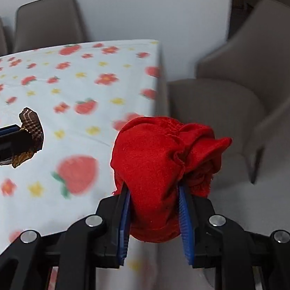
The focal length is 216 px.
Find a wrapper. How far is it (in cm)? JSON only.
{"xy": [30, 125], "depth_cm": 16.1}
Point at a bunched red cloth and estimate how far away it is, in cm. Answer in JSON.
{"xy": [155, 157], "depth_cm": 10.4}
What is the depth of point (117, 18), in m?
1.120
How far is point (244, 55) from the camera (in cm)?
89.2
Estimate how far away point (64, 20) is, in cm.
102.9
